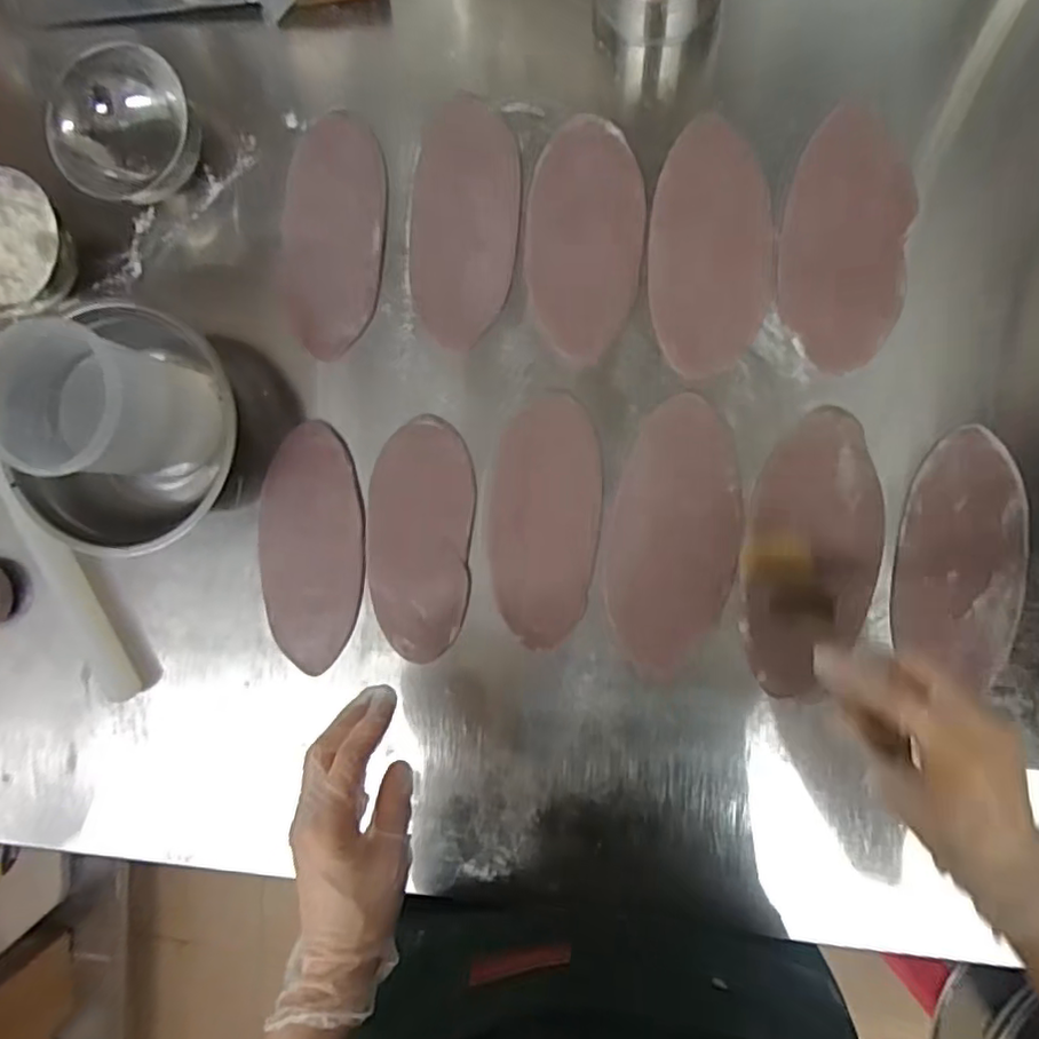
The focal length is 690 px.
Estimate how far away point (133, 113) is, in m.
0.499
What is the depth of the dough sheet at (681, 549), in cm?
51.5
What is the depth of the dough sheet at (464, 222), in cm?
52.8
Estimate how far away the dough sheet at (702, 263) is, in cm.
50.0
